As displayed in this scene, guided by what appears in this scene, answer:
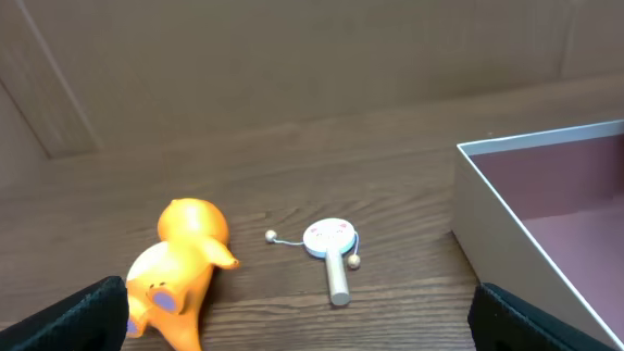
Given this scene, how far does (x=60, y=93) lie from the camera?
0.58 metres

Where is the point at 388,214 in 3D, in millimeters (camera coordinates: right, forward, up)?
(78, 366, -40)

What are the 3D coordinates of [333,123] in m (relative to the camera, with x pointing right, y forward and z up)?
(0.034, 0.578, 0.085)

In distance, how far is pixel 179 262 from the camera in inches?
10.00

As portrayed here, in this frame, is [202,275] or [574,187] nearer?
[202,275]

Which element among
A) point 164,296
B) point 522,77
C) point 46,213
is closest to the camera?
point 164,296

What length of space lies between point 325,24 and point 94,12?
0.35 m

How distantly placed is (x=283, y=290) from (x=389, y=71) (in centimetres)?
40.0

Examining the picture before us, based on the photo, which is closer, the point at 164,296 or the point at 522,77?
the point at 164,296

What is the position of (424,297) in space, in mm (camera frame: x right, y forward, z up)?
(87, 278, -95)

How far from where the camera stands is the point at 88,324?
0.08 meters

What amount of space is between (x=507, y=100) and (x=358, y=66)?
23.2cm

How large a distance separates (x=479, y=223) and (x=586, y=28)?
475 millimetres

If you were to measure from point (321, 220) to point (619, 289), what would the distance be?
24.3 centimetres

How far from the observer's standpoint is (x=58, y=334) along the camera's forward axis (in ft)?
0.22

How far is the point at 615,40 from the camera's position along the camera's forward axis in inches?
21.54

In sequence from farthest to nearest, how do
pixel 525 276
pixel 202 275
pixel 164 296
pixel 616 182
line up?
pixel 616 182 → pixel 202 275 → pixel 164 296 → pixel 525 276

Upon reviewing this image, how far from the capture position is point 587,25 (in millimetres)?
534

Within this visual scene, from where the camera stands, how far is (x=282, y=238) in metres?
0.36

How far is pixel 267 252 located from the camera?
349 mm

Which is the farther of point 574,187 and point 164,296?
point 574,187

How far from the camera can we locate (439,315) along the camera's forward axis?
0.860ft

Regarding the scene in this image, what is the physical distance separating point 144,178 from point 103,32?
0.771 feet
